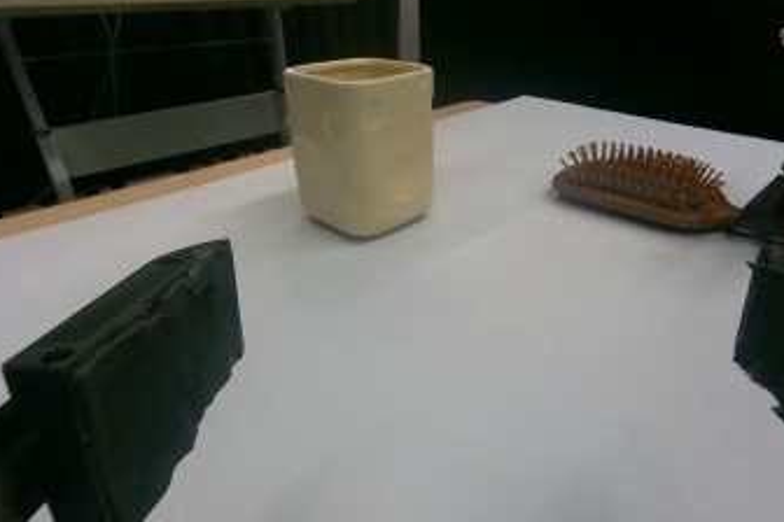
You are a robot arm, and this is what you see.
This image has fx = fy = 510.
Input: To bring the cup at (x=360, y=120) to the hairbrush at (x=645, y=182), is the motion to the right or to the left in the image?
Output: right
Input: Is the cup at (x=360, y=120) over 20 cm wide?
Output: nope
